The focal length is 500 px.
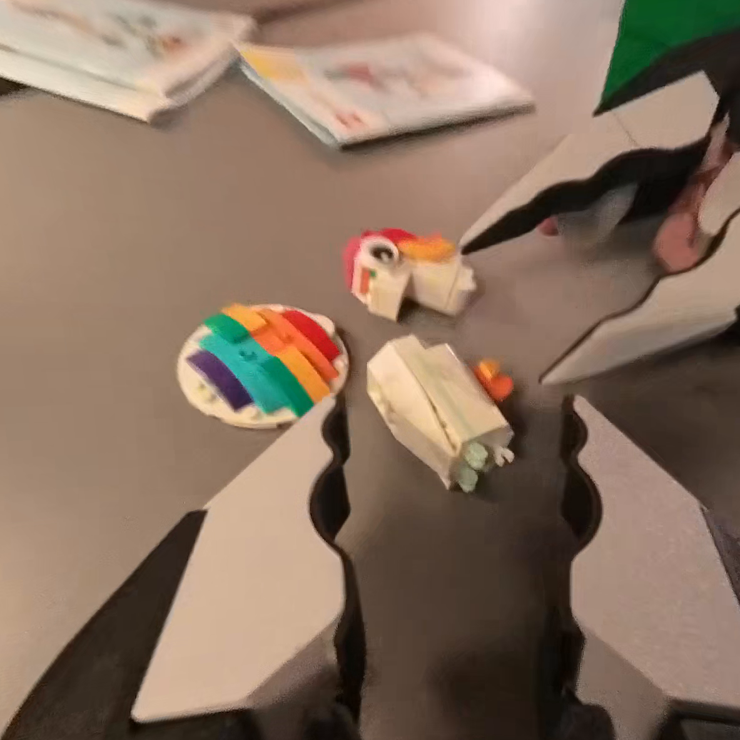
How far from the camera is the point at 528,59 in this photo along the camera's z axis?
1.498 feet

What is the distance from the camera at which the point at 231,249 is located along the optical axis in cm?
26.7

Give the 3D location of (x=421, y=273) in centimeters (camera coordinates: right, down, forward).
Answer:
(2.6, -4.1, 23.4)

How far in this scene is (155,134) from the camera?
13.08 inches

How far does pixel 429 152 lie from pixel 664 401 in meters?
0.218

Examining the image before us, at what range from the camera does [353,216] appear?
0.292 m

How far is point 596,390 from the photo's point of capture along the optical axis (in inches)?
8.40

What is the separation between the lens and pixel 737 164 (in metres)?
0.179

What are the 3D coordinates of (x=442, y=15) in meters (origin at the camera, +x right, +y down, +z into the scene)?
(0.075, -0.311, 0.505)

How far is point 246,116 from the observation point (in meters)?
0.355

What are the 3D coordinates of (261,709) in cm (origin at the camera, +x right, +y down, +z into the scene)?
(-1.3, 4.2, 5.9)

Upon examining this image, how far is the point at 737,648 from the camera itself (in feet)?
0.180

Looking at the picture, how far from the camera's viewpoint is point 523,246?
282 millimetres
